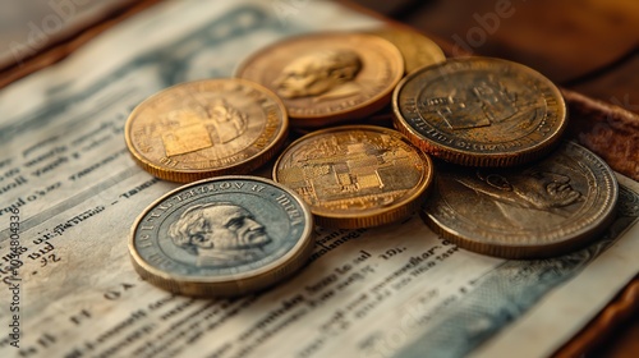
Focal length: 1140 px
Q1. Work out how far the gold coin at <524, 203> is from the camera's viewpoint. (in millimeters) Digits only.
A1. 152

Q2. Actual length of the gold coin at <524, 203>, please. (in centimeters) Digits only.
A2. 2.6

